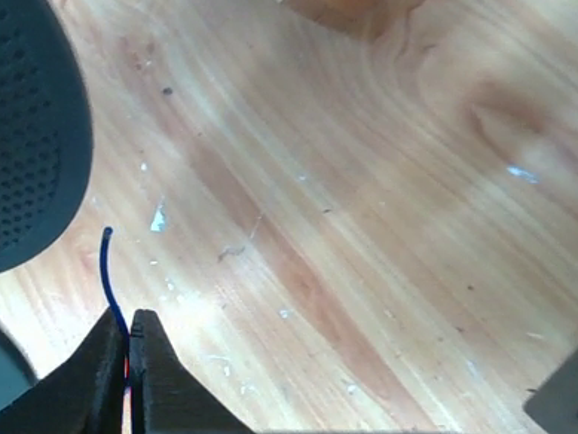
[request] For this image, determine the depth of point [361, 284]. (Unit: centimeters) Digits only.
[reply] 25.3
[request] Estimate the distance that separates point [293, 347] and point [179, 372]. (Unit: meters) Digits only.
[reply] 0.170
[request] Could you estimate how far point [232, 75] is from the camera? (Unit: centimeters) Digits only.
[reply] 28.6
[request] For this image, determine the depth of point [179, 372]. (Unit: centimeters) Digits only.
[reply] 10.1
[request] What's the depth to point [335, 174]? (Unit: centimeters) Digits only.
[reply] 26.0
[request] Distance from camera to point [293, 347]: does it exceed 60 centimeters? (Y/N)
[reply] N.
